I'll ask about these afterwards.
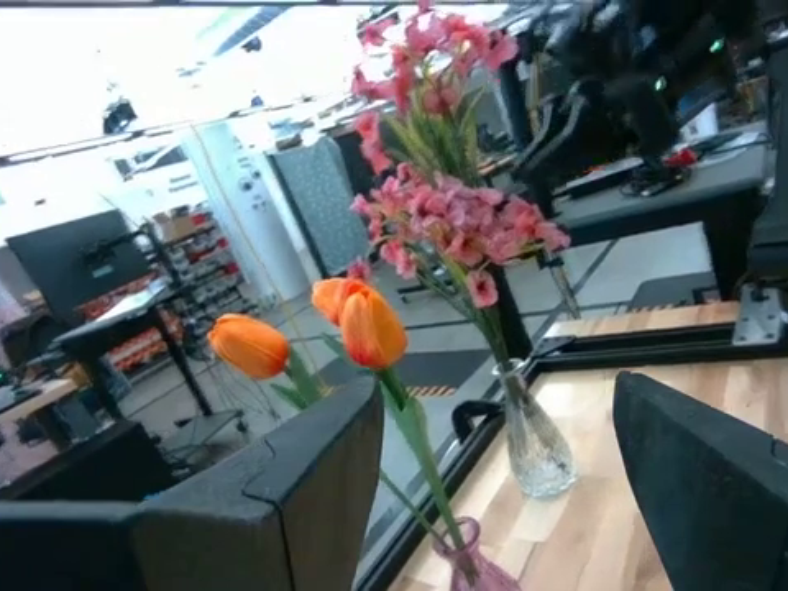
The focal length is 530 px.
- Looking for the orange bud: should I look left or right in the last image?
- Left.
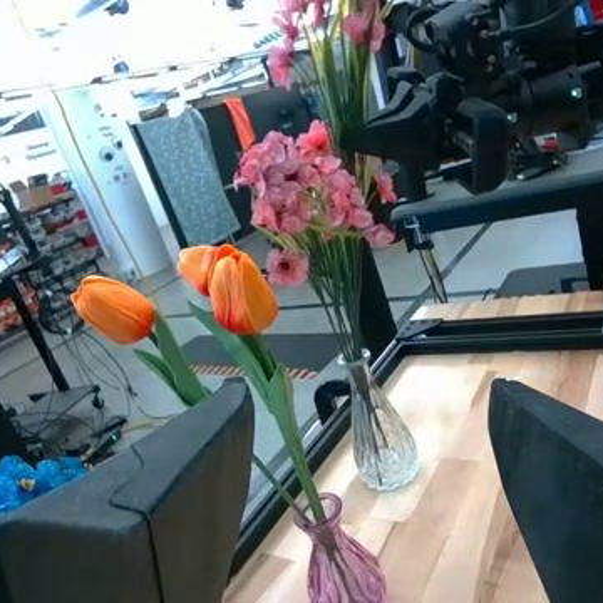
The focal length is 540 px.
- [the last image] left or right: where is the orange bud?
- Left.
